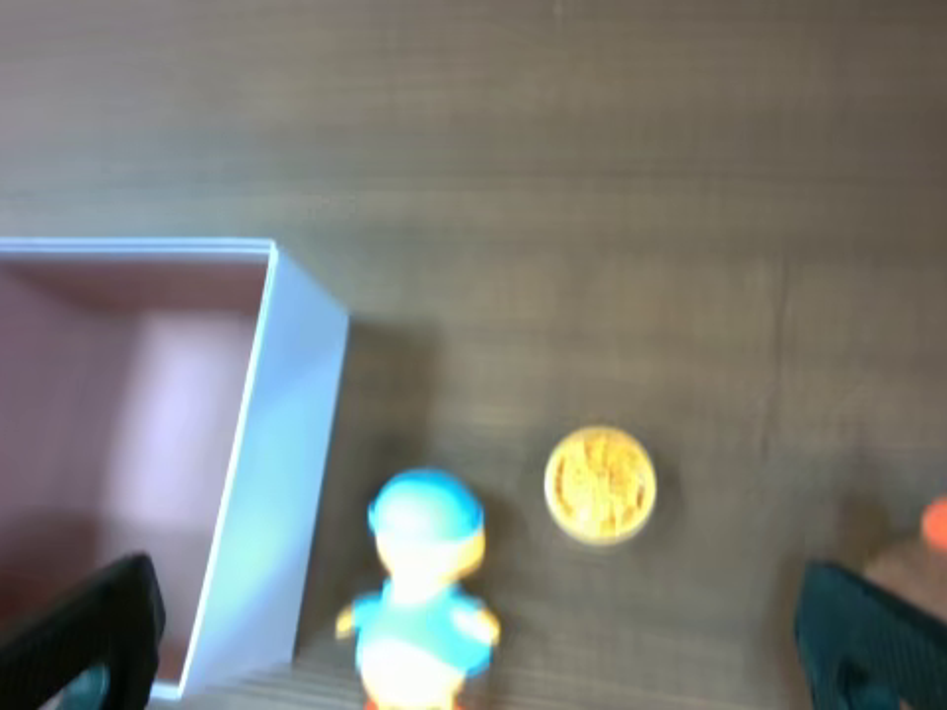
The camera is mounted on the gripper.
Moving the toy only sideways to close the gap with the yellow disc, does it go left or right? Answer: Right
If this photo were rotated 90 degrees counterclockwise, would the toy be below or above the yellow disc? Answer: Below
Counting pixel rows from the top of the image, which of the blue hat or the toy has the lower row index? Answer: The blue hat
